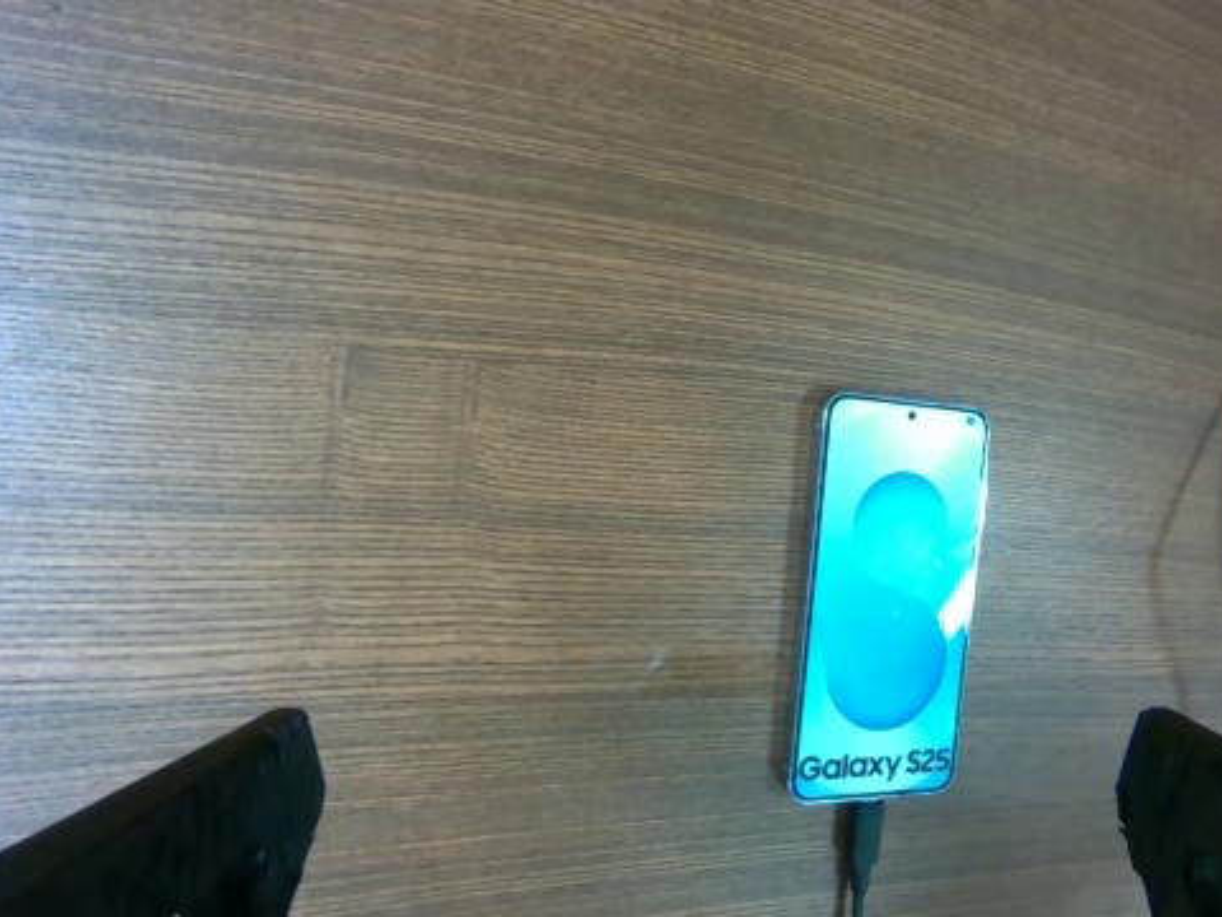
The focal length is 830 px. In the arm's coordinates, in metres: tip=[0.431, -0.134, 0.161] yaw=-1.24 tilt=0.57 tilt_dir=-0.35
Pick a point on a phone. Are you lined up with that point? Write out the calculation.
Phone: pixel (897, 526)
Where the gripper would land: (513, 553)
Gap right in the image ≈ 0.136 m
Gap up in the image ≈ 0.004 m
Image right, in the arm's axes = (cos(yaw), sin(yaw)) = (cos(-1.24), sin(-1.24)) = (0.325, -0.946)
Image up, in the arm's axes = (-sin(yaw), cos(yaw)) = (0.946, 0.325)
Move = gap right × image right + gap up × image up = 0.136 × (0.325, -0.946) + 0.004 × (0.946, 0.325) = (0.048, -0.127) m
Goal = tip + move = (0.431, -0.134) + (0.048, -0.127) = (0.479, -0.261) m
Distance to move = √(0.048² + (-0.127)²) = 0.136 m
Lined up (within 0.02 m)? 0.136 ≥ 0.02, so no
